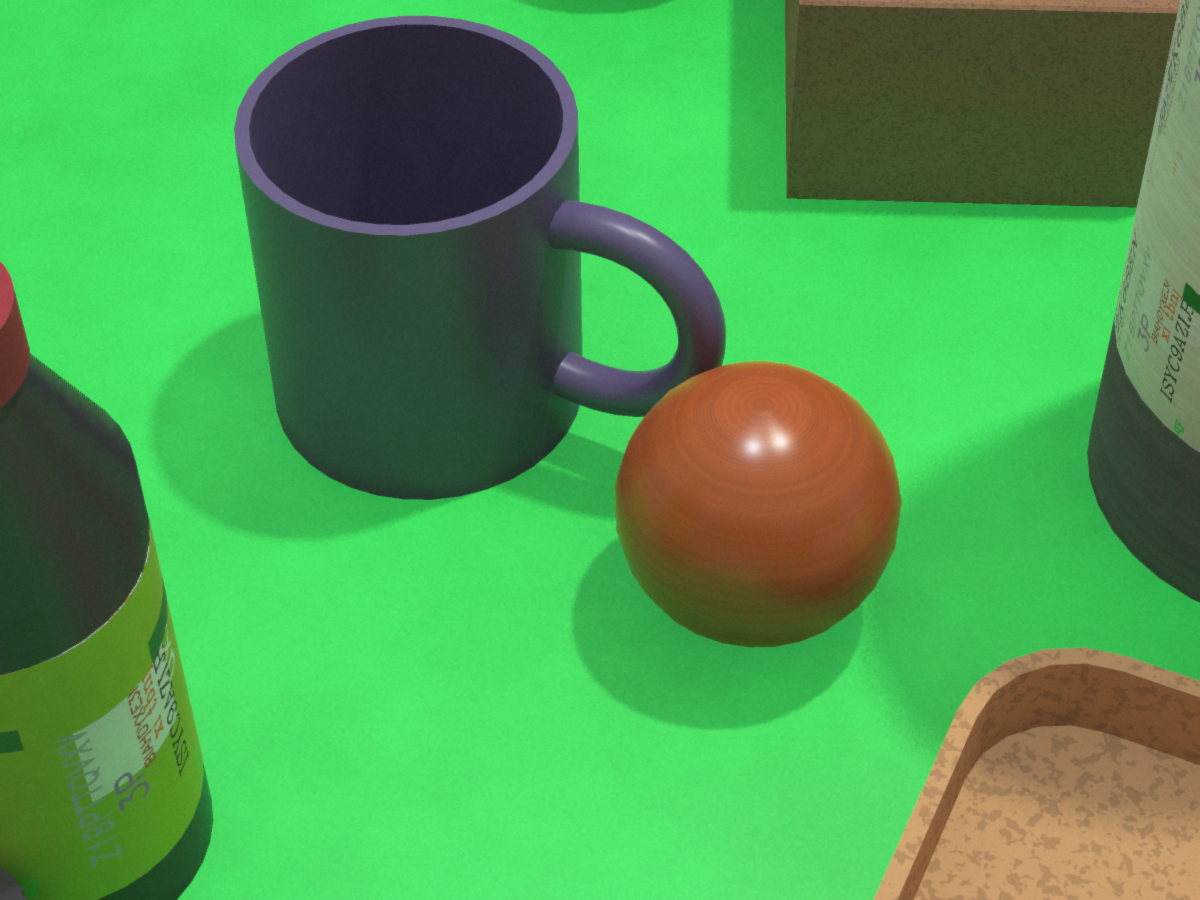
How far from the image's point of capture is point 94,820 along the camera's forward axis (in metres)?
0.410

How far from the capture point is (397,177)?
0.530 meters

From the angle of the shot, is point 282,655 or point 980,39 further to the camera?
point 980,39

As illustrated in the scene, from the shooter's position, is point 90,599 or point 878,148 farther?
point 878,148

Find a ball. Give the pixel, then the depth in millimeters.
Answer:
(757, 504), 443 millimeters

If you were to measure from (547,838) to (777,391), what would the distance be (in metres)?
0.096

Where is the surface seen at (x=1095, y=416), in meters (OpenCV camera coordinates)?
(0.106, -0.007, 0.509)

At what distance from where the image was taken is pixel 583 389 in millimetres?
504

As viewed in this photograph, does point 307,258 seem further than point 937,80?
No

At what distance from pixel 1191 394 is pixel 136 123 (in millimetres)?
279

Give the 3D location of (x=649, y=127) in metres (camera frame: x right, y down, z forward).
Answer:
(0.012, -0.081, 0.595)

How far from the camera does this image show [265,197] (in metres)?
0.464

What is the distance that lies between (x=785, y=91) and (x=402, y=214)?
0.393ft

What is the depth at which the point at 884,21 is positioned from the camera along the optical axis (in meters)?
0.535

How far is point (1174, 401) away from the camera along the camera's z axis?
0.463m

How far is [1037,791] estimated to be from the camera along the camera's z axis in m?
0.455

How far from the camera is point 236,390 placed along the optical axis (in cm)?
53.4

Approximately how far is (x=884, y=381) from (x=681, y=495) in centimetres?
10.2
